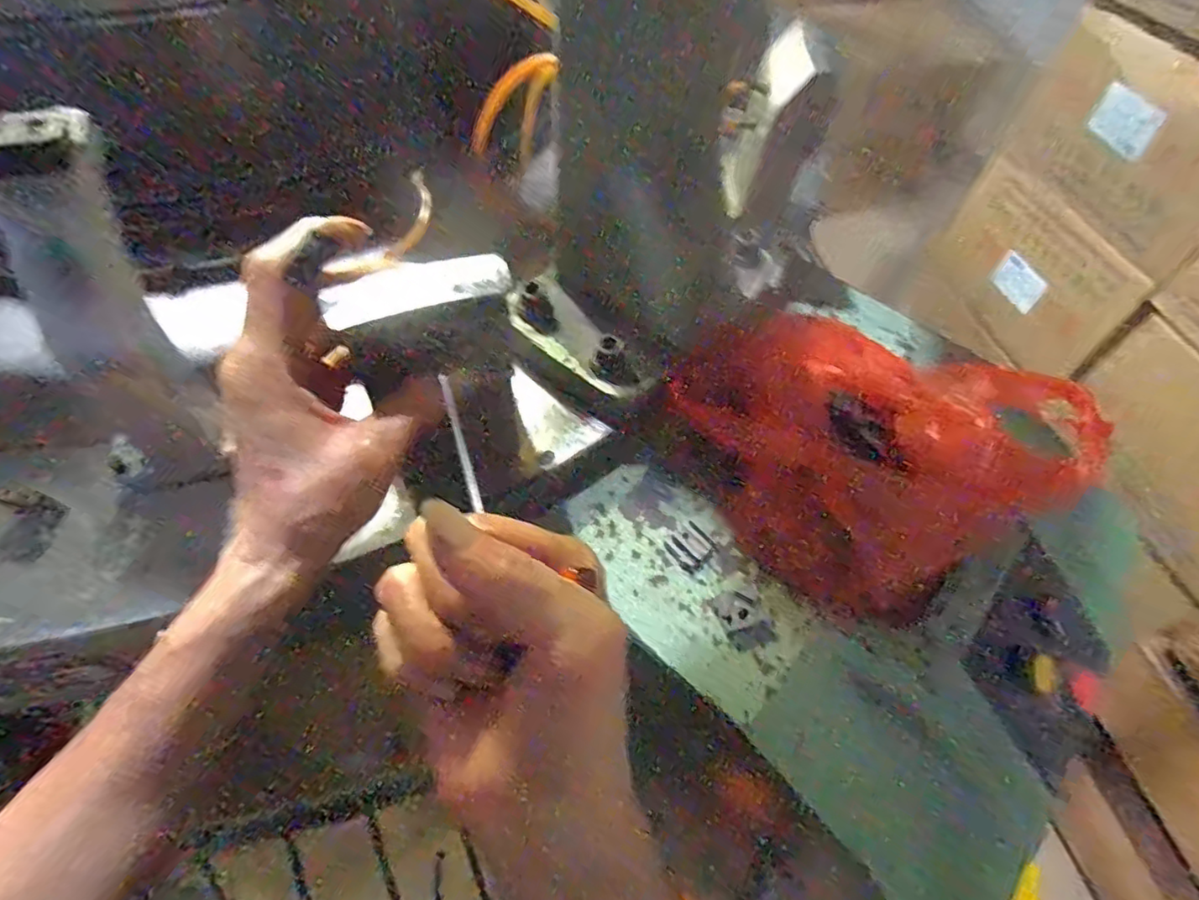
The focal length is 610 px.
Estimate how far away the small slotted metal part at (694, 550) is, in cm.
37.3
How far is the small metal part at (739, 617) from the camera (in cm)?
35.2
